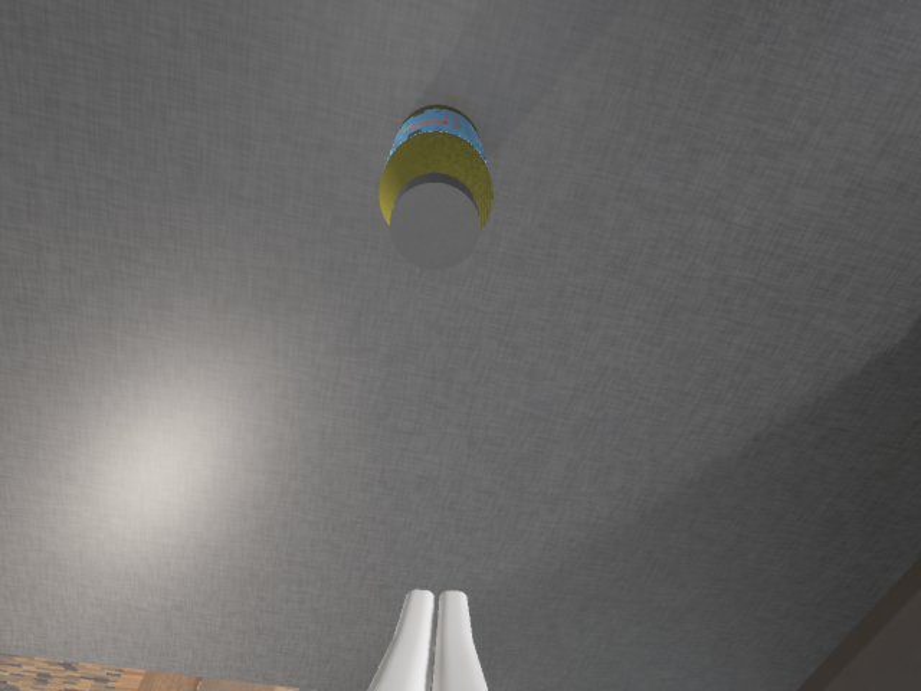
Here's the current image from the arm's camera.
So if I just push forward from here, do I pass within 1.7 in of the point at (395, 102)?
no
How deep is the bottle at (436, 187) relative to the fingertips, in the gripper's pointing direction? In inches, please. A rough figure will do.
5 in
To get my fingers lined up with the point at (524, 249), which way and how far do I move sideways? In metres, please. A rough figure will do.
right by 0.03 m
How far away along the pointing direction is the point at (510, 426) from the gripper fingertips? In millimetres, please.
286 mm
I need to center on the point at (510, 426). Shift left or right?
right
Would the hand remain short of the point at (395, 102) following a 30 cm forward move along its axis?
no
